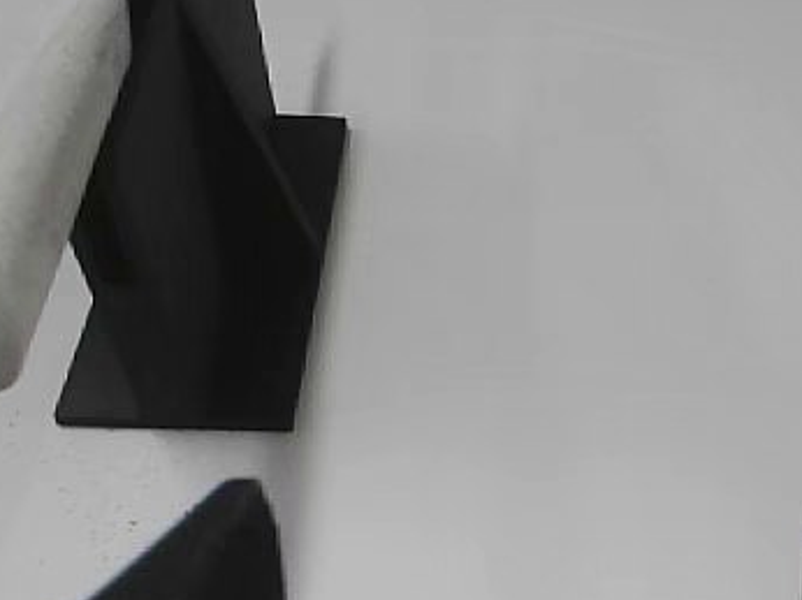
**is it lined up with the knife within 5 centimeters or not
Reply YES or NO.**
NO.

**Looking at the image, how far left or right of the fingertips is the stand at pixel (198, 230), in cm?**
Left 10.8 centimeters.

**Would moving the gripper 10 centimeters in its pointing direction leave it still before the stand? Reply YES or NO.**
YES.

**How far does the hand need to go straight ahead to be even with the knife, in cm?**
Around 14.5 centimeters.

